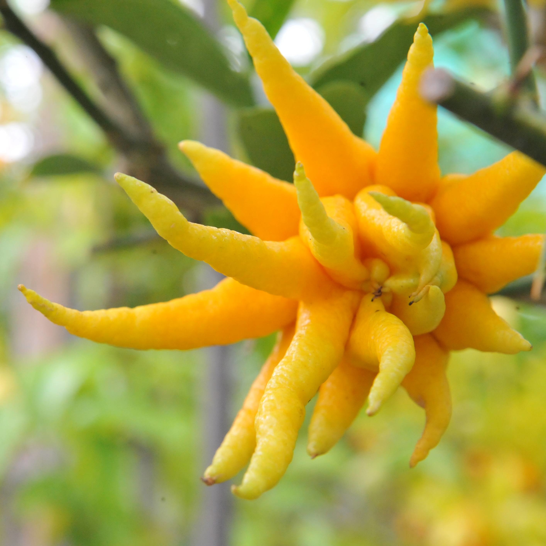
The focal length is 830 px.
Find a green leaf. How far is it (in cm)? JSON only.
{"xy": [386, 52], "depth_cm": 30.9}
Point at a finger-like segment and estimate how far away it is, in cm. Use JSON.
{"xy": [178, 318], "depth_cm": 23.6}
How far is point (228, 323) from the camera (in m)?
0.241
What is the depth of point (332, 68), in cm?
31.4
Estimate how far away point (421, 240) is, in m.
0.207
